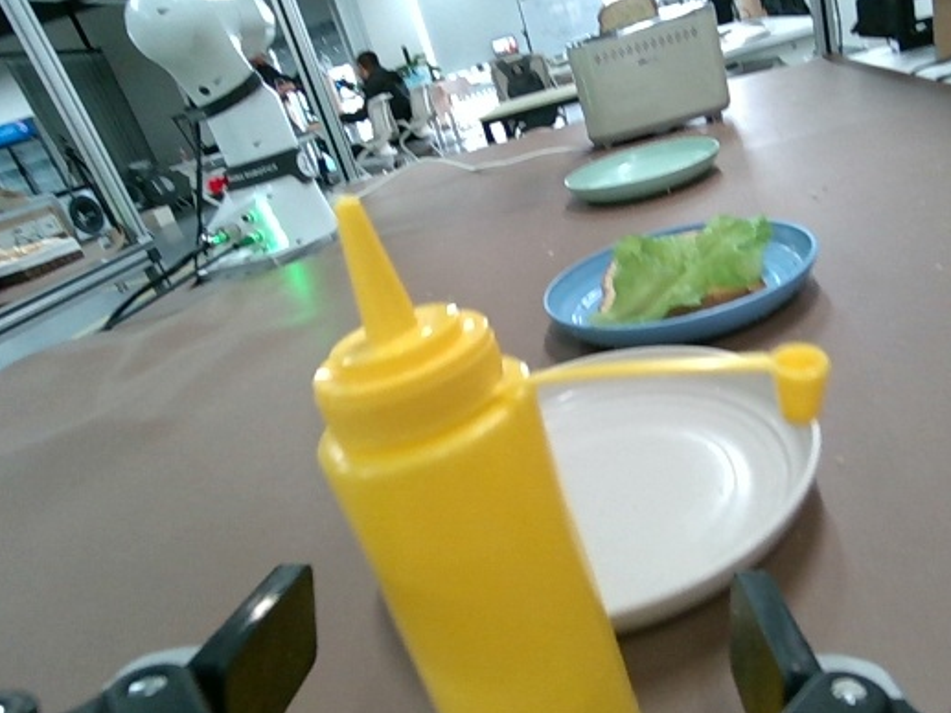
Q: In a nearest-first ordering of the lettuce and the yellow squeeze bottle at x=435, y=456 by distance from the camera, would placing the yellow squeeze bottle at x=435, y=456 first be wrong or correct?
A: Correct.
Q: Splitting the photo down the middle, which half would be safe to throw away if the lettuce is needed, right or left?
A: Left.
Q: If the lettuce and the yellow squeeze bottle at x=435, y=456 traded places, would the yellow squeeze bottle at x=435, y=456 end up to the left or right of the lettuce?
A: Right.
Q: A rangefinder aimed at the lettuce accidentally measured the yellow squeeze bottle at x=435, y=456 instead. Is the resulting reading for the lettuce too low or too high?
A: Too low.
